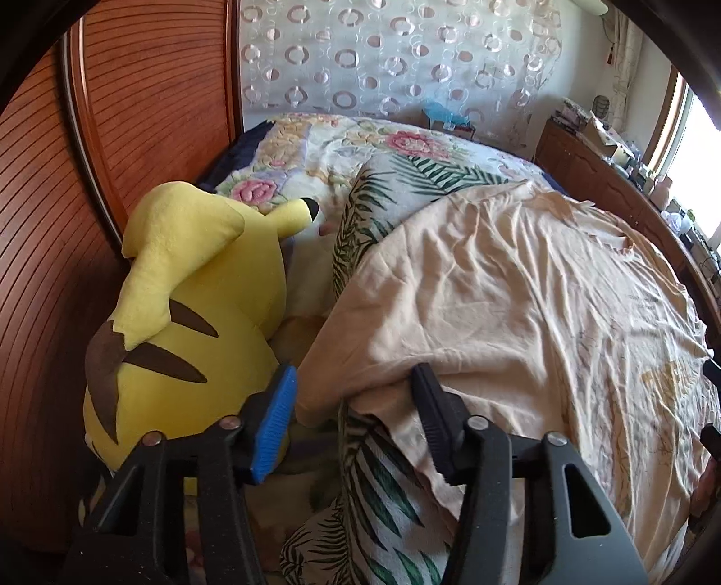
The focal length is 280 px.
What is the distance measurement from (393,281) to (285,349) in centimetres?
26.3

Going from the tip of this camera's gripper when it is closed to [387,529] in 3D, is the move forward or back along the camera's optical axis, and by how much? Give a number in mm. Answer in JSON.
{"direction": "back", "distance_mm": 47}

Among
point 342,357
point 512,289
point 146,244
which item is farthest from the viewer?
point 146,244

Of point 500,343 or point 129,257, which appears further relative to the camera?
point 129,257

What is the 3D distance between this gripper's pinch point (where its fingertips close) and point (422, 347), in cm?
3.7

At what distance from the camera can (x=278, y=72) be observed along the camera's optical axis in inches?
50.88

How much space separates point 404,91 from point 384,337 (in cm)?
194.4

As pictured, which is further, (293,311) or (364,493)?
(293,311)

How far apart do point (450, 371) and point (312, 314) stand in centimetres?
30.8

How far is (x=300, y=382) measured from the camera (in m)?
0.142

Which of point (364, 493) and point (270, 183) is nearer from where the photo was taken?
point (364, 493)

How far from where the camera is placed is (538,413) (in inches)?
4.46

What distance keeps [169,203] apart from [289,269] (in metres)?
0.247

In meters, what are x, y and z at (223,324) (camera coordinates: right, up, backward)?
(-0.134, -0.022, -0.267)

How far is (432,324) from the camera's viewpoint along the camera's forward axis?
0.473 feet

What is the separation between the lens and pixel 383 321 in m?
0.137

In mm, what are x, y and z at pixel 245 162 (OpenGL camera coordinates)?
(-293, 383, -649)

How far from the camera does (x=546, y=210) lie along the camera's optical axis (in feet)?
0.791

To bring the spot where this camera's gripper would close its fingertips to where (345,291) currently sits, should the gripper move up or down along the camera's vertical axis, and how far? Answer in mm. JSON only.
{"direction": "up", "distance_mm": 41}

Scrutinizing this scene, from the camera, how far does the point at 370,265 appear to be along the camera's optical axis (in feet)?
0.530

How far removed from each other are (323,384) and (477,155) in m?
1.268

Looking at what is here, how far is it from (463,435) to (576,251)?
0.254 metres

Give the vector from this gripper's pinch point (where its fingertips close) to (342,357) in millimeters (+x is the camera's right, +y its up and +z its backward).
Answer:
(-5, 8, -3)

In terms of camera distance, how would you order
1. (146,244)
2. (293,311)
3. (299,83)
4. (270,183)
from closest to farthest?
(146,244), (293,311), (270,183), (299,83)

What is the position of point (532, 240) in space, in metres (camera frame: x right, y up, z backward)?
(0.157, 0.055, -0.201)

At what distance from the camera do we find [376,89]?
1424 mm

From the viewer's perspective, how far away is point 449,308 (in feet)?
0.493
